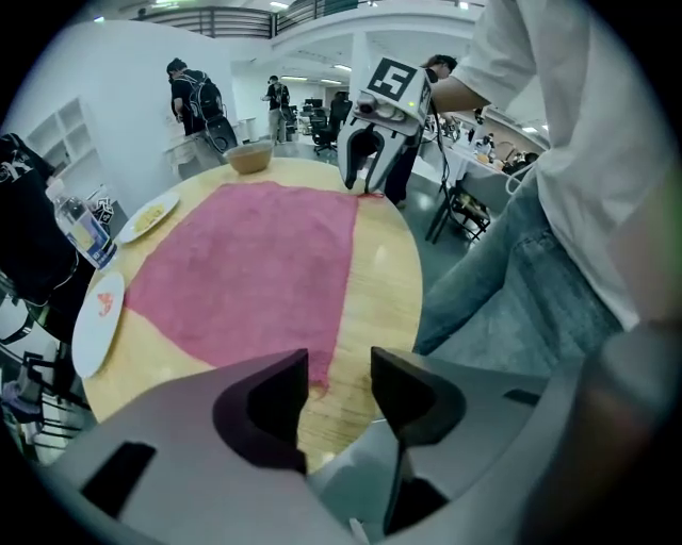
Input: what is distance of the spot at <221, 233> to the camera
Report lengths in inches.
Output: 7.2 inches
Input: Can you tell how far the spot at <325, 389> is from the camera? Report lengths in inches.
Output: 4.0 inches
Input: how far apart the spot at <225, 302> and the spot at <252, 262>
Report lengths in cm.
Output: 5.1 centimetres
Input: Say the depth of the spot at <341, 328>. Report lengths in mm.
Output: 130 millimetres
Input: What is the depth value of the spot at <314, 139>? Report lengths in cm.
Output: 291.0 centimetres
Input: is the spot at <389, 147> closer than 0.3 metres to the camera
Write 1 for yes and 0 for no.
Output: 1
